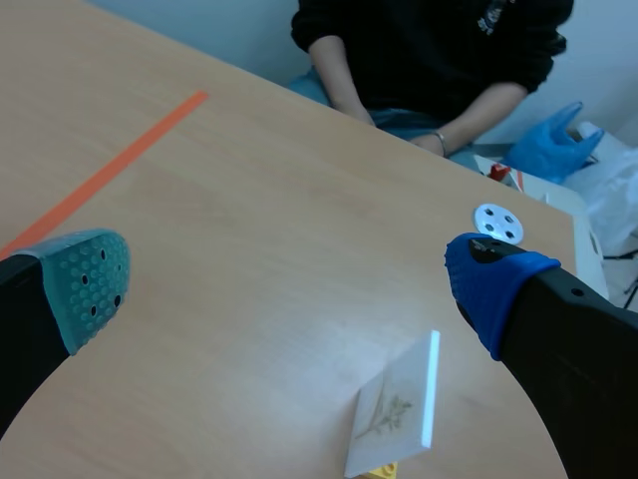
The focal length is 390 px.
Which one is more in the foreground, the point at column 537, row 180 or the point at column 305, row 66?
The point at column 305, row 66 is closer.
hey which is further back, the point at column 533, row 125 or the point at column 431, row 163
The point at column 533, row 125 is deeper.
Find out if the point at column 107, row 240 is farther than 8cm from the camera
Yes
